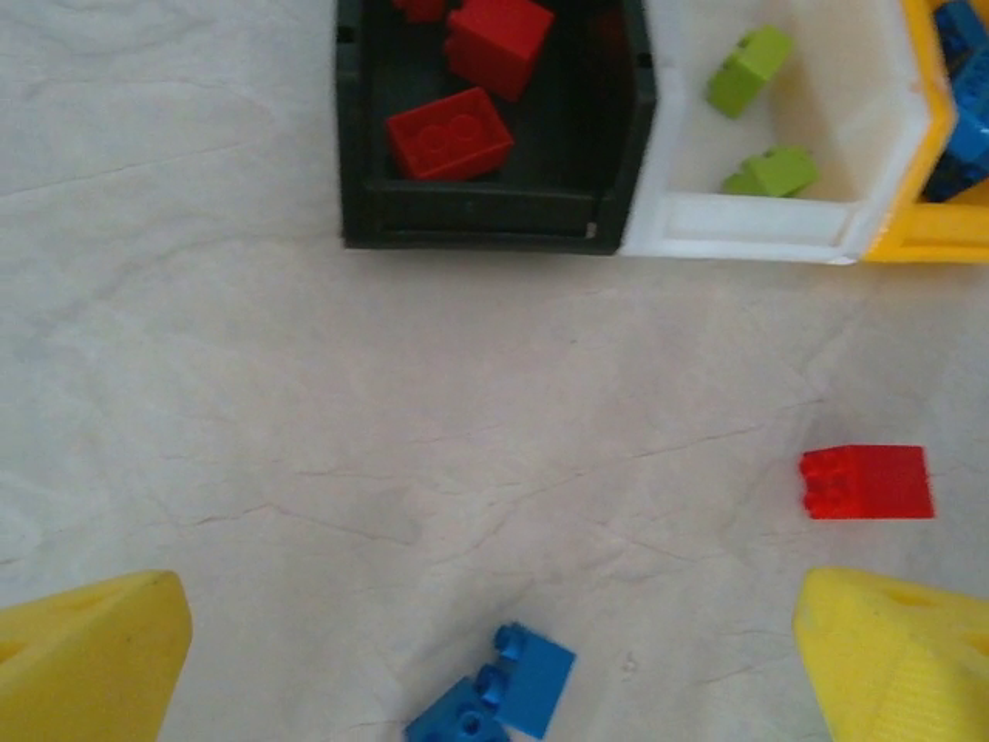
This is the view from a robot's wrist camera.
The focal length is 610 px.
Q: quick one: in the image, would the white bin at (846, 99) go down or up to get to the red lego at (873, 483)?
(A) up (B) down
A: B
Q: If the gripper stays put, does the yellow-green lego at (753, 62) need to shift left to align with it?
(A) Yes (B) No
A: A
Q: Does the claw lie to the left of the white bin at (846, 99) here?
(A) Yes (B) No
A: A
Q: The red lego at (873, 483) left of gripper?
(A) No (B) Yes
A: A
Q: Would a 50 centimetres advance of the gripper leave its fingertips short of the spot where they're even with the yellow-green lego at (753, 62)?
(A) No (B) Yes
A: A
